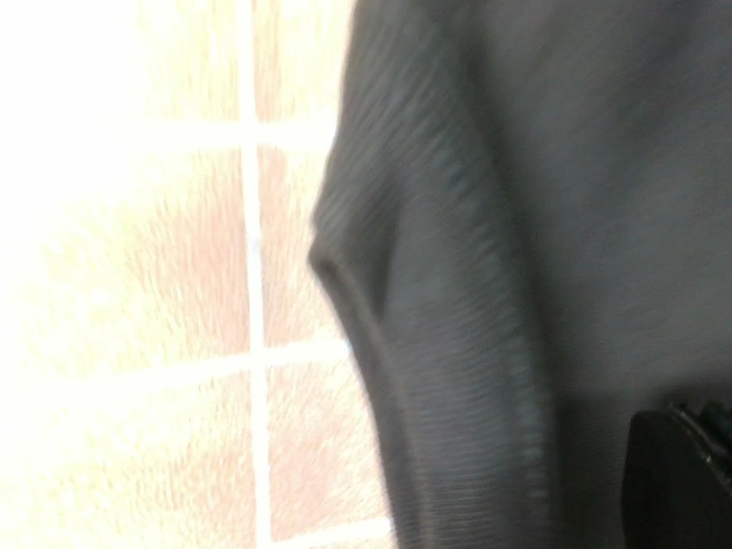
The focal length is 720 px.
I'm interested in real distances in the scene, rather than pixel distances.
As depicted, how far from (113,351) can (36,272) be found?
0.060ft

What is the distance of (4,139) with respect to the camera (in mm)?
115

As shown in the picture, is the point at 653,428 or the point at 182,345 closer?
the point at 653,428

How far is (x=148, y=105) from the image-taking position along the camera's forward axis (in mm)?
117

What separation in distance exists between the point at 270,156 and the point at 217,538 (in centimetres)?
7.6

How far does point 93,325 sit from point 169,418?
2.2 cm

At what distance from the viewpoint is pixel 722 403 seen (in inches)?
4.54

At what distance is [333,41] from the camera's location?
11.9 cm

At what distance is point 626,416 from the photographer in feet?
0.405

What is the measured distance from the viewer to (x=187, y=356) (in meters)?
0.132

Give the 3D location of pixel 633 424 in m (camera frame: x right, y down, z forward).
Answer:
(0.043, 0.024, 0.113)

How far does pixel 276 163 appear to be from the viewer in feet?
0.406

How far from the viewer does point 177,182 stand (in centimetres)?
12.2

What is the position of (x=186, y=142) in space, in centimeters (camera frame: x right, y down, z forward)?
(-2.9, -2.1, 12.0)

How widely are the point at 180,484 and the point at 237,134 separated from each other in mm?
67

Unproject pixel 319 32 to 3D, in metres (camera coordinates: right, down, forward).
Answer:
(-0.007, -0.039, 0.118)

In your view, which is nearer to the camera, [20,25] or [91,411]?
[20,25]

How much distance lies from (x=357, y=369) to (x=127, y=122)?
5.9 centimetres

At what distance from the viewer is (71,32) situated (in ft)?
0.367

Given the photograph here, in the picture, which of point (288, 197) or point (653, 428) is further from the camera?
point (288, 197)

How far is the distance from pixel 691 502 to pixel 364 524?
0.077 meters
